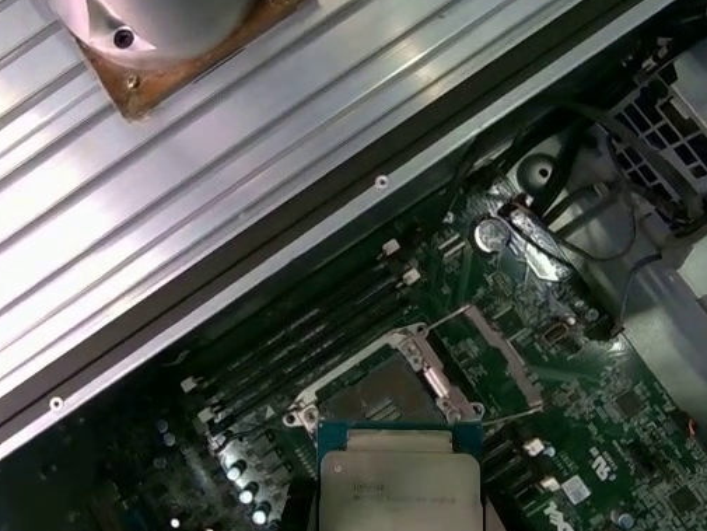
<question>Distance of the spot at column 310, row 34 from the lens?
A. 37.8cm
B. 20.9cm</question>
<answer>A.</answer>
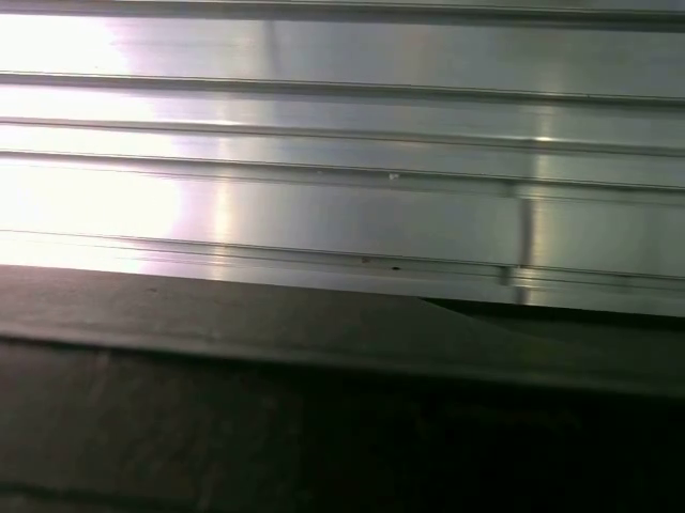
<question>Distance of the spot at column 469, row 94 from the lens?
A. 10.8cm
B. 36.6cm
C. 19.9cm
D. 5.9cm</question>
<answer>C.</answer>
